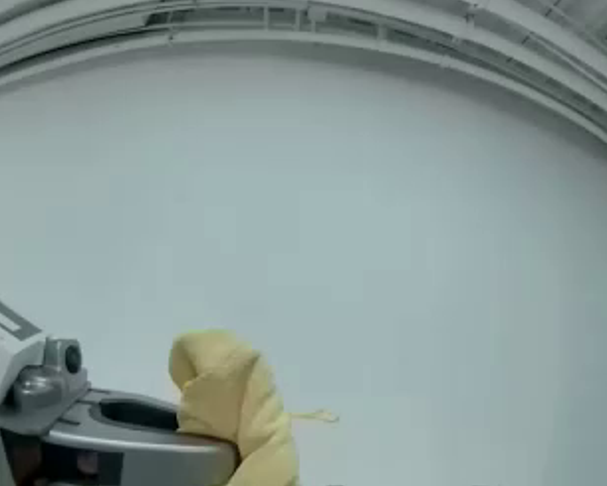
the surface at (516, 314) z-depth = 100.8 cm
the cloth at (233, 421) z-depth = 14.6 cm
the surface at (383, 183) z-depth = 121.1 cm
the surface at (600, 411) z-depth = 81.3 cm
